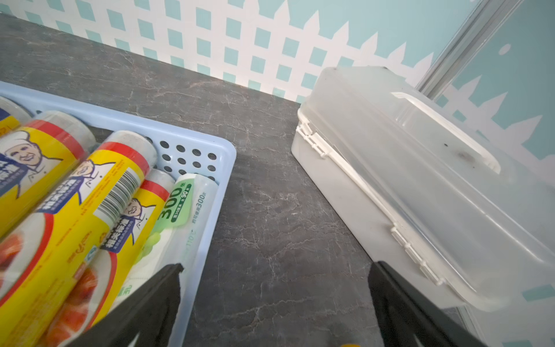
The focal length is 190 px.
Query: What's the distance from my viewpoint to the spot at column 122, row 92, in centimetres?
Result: 32.5 cm
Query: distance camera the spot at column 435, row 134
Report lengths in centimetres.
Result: 19.3 cm
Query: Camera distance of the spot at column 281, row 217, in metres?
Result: 0.245 m
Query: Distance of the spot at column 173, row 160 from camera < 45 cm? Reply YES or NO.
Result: YES
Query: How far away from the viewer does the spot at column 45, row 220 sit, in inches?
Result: 4.4 in
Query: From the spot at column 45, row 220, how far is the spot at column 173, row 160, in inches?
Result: 3.8 in
